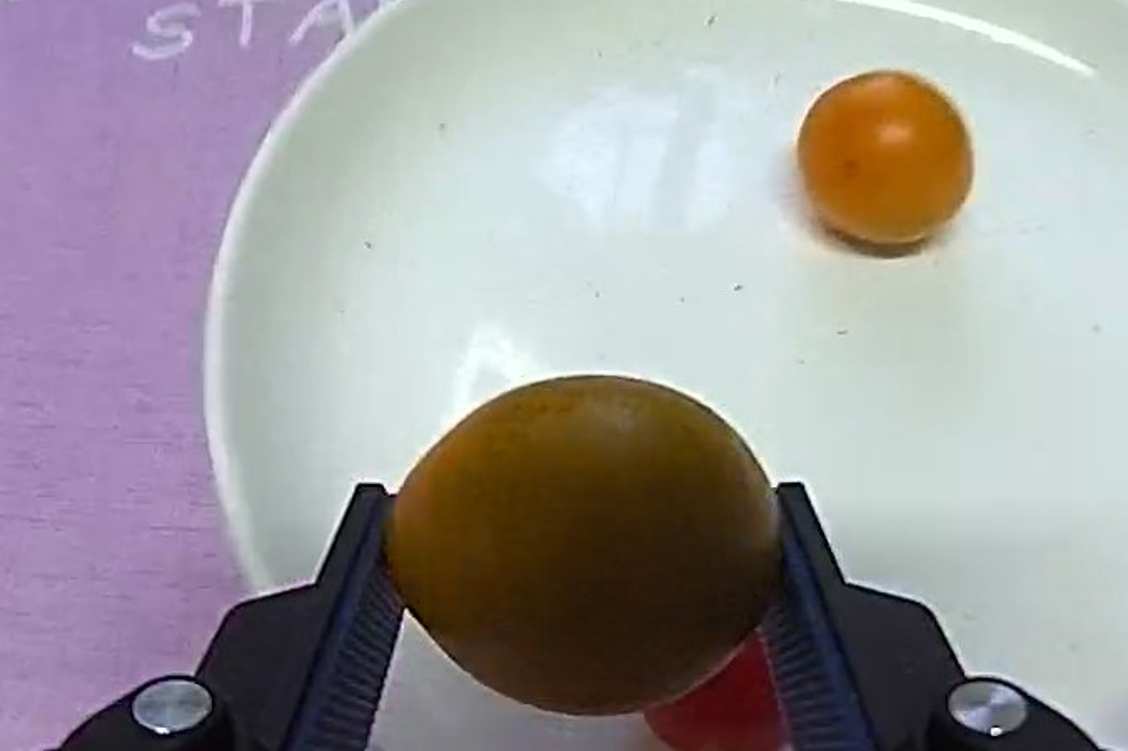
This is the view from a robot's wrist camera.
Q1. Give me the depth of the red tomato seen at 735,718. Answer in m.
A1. 0.144m.

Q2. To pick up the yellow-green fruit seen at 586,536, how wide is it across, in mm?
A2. 37mm.

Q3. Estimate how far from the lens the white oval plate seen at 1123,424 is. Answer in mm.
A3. 201mm.

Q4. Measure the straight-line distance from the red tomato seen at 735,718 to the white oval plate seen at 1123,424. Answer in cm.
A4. 11.7cm.

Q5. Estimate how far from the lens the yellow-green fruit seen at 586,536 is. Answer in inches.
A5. 3.7in.

